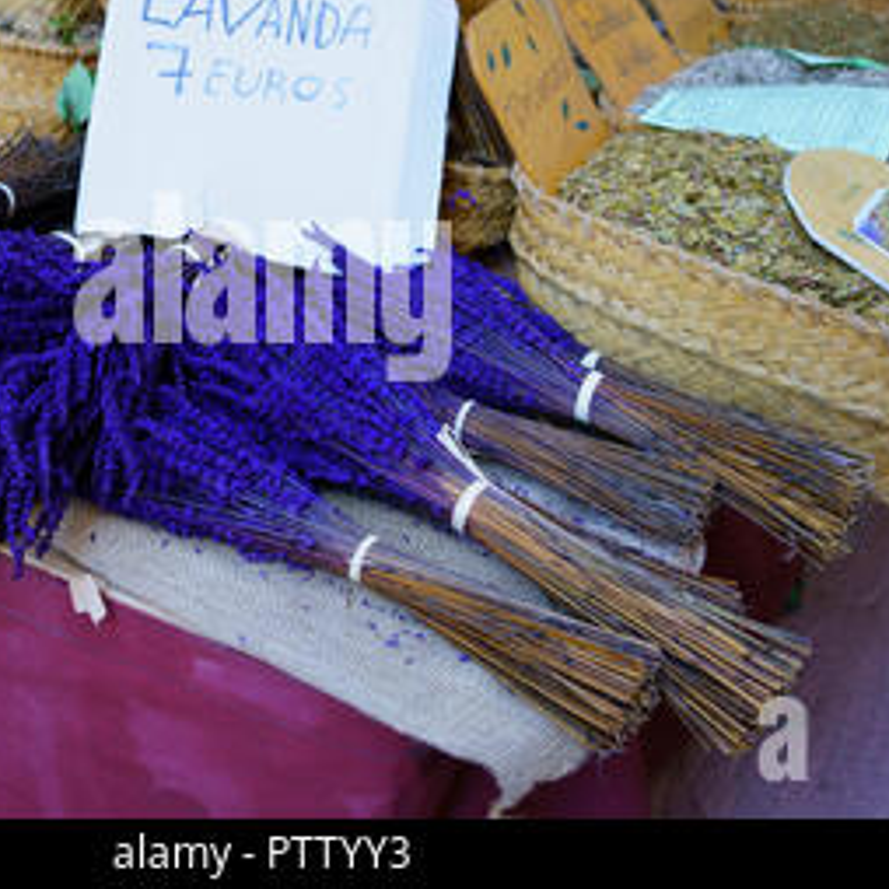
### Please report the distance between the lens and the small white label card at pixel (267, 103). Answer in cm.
105.5 centimetres

